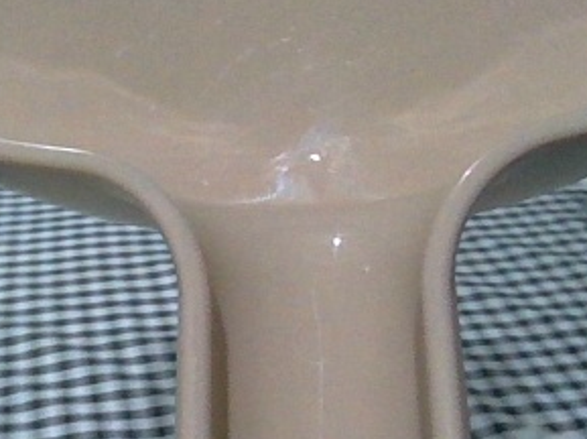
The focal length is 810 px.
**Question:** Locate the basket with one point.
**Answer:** no basket in this image

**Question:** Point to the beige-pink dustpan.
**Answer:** [246, 9]

